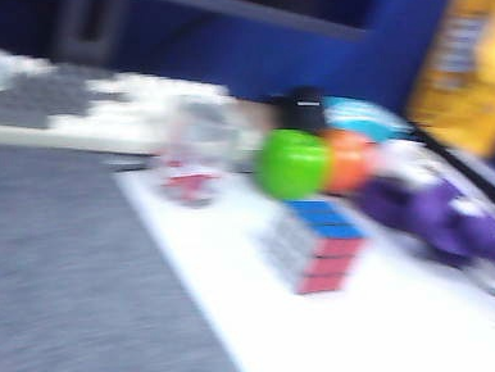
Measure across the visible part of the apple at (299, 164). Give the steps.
True span ~ 7.6 cm
Edges: (257, 164), (328, 164)
Span in the image = 328 - 257 = 71 px
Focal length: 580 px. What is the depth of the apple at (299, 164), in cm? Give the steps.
Distance = focal length * true span / span in the image = 580 * 7.6 / 71 = 62.1 cm
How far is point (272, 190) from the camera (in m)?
0.63
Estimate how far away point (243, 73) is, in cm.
81.5
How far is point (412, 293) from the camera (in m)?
0.54
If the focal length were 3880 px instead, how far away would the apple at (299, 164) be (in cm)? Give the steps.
Distance = focal length * true span / span in the image = 3880 * 7.6 / 71 = 415.3 cm
